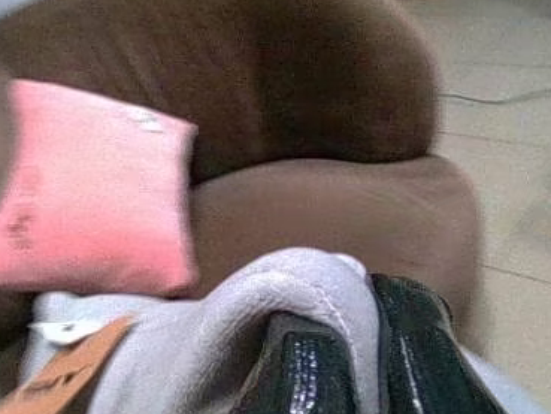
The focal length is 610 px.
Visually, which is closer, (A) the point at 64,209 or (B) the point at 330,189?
(A) the point at 64,209

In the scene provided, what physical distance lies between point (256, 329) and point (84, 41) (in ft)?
3.301

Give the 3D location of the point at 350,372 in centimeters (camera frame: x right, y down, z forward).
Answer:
(0.9, 2.0, 7.1)

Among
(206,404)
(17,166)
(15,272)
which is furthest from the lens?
(17,166)

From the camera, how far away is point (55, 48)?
0.992 m

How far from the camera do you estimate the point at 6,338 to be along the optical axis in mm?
834

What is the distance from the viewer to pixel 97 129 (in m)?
0.886

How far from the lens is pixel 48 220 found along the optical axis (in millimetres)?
770

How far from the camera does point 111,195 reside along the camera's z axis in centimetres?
81.2

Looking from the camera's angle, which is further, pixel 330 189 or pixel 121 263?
pixel 330 189

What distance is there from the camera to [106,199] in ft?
2.646

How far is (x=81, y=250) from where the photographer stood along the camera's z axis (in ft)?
2.459

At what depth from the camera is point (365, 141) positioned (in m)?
0.990

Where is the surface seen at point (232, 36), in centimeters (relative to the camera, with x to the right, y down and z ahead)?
(-7.1, -28.0, 103.7)

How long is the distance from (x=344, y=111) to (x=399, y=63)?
120mm

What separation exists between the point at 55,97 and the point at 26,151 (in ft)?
0.343

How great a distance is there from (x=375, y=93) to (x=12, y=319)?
0.615 metres
